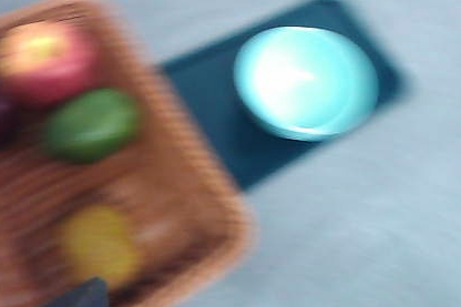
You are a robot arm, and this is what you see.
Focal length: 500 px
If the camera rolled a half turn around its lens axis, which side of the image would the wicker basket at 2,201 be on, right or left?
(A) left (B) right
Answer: (B) right
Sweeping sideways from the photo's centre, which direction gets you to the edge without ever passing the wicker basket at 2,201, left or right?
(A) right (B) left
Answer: (A) right
